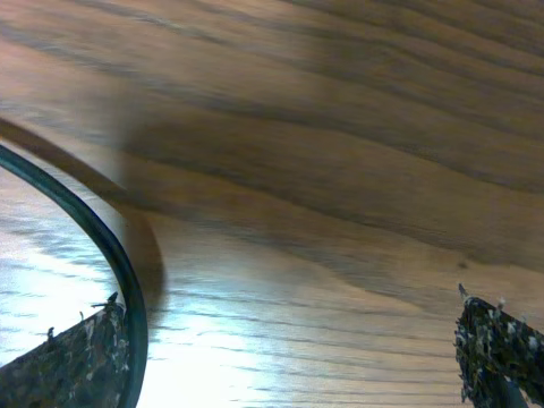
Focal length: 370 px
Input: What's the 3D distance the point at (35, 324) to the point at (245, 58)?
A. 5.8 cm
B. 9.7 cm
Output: B
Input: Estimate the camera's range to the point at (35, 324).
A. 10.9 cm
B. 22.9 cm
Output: A
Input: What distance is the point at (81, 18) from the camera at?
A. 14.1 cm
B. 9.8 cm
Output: B
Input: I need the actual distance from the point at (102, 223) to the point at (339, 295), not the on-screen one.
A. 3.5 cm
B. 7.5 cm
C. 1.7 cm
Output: B
